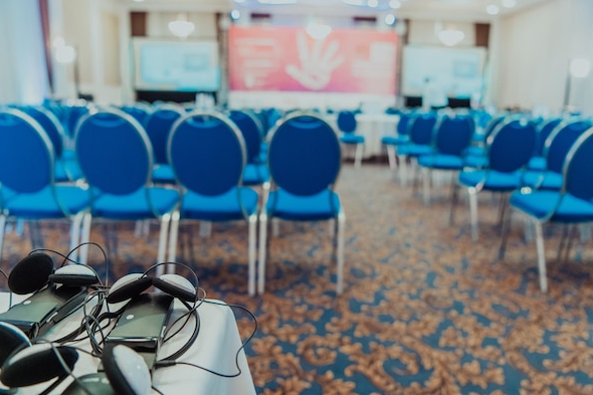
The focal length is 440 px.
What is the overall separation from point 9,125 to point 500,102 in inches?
540

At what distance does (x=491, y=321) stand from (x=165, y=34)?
1275 cm

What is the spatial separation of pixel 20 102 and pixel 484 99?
1196 cm

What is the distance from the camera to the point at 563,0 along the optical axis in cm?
1010

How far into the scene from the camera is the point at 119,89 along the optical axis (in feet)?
41.8

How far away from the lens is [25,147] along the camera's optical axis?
2331mm

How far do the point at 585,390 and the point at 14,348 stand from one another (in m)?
1.98

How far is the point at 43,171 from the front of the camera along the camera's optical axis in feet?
7.79

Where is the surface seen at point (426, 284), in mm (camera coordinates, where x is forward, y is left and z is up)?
(2753, -811, -545)

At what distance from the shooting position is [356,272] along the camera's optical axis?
2940mm

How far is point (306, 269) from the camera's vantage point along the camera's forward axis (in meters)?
2.98

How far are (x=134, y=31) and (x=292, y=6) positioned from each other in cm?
457

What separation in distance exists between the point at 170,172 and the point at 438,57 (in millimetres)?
11462

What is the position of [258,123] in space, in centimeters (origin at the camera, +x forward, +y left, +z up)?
(383, 32, 64)

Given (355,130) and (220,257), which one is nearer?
(220,257)

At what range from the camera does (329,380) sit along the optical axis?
1.80 meters

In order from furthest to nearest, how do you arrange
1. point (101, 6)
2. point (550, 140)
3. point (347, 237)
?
point (101, 6)
point (347, 237)
point (550, 140)

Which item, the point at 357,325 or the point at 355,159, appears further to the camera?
the point at 355,159

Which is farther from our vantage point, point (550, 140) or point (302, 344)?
point (550, 140)

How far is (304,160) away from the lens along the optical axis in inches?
95.3

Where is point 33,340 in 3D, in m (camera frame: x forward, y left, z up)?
(0.72, 0.42, -0.23)

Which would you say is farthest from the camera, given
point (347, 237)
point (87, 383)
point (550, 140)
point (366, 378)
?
point (347, 237)

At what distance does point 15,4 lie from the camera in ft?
25.7
